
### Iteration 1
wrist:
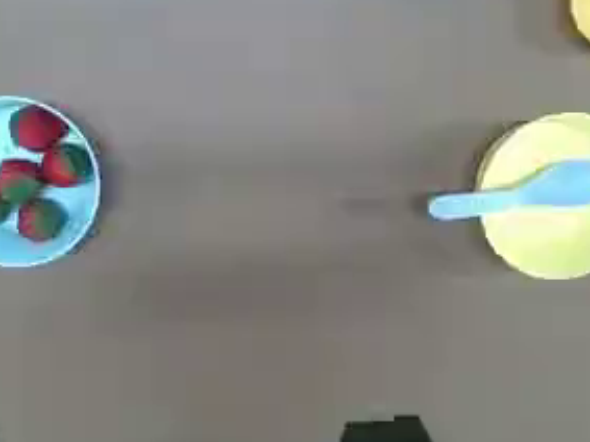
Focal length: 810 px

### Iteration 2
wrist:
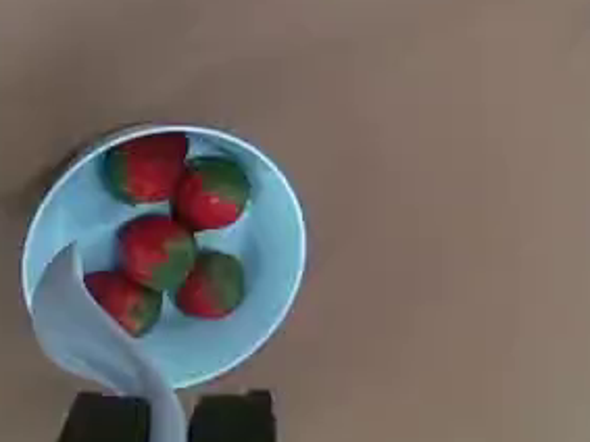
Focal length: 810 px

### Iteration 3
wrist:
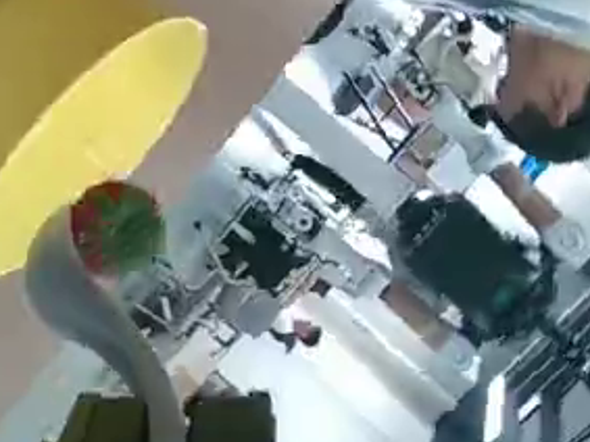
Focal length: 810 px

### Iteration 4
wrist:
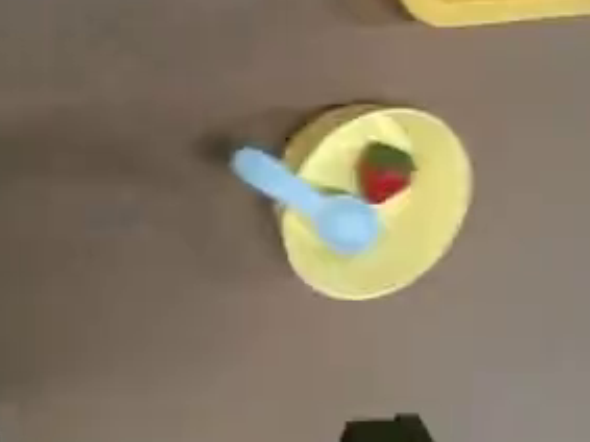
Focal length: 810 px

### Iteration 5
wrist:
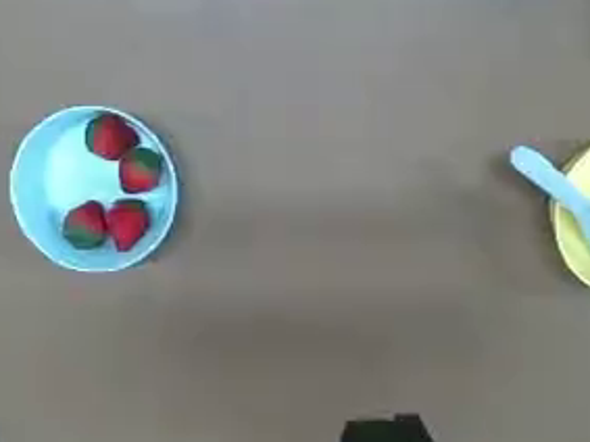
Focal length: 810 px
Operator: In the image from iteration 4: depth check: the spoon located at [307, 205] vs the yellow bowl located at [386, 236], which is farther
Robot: The yellow bowl
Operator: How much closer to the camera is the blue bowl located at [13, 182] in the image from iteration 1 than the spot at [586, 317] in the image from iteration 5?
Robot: 4.1 in
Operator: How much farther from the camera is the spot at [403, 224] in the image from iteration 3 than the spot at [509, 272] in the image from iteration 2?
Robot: 70.1 in
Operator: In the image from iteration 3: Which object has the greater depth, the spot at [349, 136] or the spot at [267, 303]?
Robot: The spot at [267, 303]
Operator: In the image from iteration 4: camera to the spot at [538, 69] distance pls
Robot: 20.9 in
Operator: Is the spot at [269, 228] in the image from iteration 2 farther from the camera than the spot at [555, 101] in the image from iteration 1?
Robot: No
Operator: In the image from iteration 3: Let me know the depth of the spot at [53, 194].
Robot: 12.6 in
